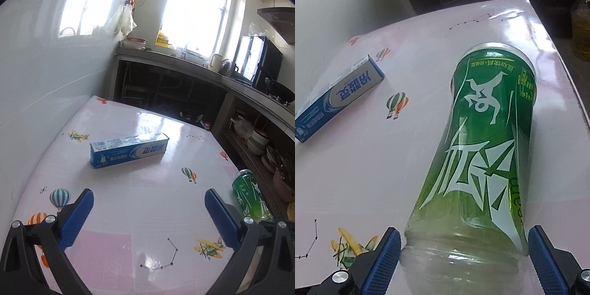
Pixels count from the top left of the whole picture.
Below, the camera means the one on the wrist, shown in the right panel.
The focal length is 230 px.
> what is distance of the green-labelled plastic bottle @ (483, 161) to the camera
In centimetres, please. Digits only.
12.7
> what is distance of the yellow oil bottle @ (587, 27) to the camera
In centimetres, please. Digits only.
70.4
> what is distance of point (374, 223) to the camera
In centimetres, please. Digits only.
19.8
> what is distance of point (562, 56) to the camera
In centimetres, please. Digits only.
86.4
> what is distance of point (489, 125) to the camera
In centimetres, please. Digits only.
14.1
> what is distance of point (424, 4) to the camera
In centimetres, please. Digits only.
113.4
